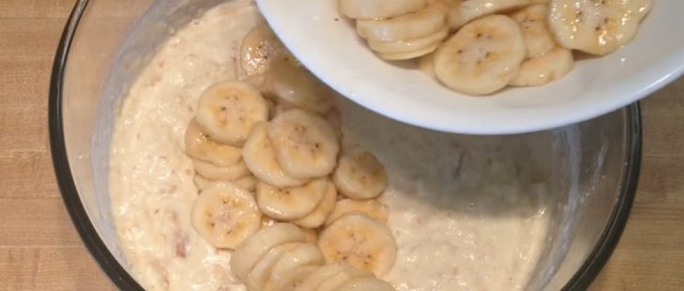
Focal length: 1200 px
### I'm curious how wide the banana slice at (481, 56) is.
1.3 inches

